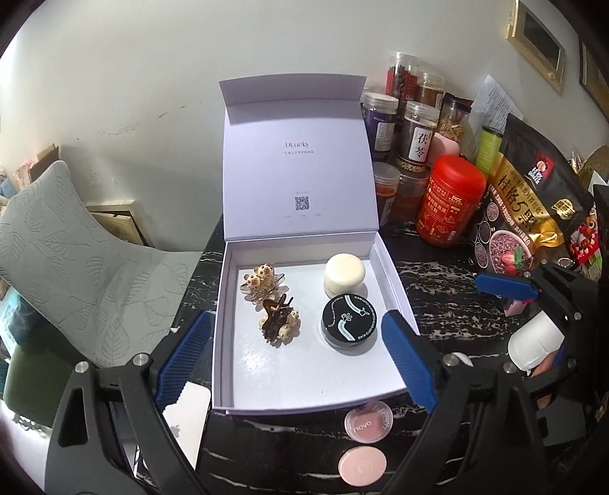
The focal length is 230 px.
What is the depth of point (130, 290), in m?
0.63
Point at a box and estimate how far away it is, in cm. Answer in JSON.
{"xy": [301, 396], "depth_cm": 22.9}
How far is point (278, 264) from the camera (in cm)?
36.4
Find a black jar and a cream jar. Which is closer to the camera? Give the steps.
Black jar: pixel (349, 321), depth ≈ 26.3 cm
Cream jar: pixel (345, 274), depth ≈ 29.0 cm
Depths: 26.3 < 29.0
Closer: black jar
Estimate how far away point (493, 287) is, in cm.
13.6
